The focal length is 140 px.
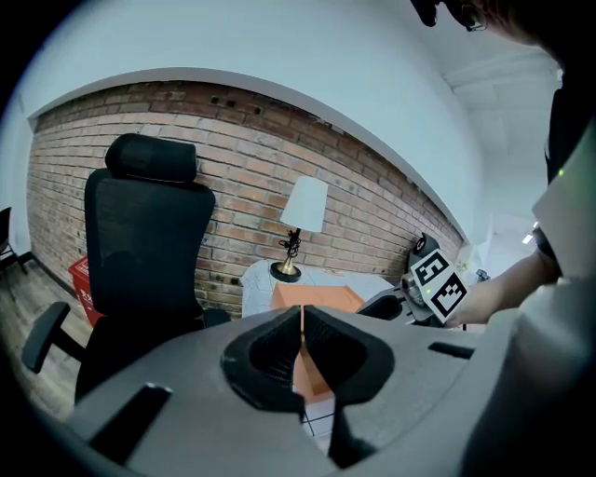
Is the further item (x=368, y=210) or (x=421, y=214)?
(x=421, y=214)

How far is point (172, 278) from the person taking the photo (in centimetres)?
41.4

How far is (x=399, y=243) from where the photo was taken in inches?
35.71

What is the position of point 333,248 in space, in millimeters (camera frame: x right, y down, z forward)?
(184, 61, 745)

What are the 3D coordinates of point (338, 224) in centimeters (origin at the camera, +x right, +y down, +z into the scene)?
(20.1, -6.7, 71.5)

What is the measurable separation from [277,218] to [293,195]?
178 mm

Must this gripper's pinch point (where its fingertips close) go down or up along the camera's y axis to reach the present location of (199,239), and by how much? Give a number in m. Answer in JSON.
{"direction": "up", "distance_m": 0.042}

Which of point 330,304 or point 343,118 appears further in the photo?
point 343,118

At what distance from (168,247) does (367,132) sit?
3.006 ft

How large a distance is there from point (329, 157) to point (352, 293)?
584mm

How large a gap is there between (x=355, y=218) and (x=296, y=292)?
553mm

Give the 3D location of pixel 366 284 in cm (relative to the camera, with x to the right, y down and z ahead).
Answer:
(36.1, 25.8, 70.1)

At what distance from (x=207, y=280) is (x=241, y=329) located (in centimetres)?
69.4

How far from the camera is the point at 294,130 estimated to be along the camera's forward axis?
53.1 cm

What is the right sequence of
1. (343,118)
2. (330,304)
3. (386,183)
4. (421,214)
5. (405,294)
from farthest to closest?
(421,214) > (386,183) > (343,118) > (330,304) > (405,294)

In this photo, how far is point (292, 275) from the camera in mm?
540

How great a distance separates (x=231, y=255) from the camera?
601mm

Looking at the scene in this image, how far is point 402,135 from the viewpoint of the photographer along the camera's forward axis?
1.731ft

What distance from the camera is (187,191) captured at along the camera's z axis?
431 mm

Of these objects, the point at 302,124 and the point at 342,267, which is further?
the point at 342,267

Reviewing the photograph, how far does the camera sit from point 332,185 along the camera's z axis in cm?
65.1

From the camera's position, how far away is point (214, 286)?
0.613m

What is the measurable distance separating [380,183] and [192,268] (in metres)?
1.021

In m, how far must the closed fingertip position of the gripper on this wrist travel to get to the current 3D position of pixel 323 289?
0.310

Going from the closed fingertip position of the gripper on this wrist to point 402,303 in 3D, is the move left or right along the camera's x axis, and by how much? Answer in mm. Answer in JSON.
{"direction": "right", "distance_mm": 172}

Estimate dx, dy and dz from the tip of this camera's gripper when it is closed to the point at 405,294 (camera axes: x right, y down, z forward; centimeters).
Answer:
(18.4, 5.2, 10.0)

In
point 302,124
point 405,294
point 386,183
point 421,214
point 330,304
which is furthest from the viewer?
point 421,214
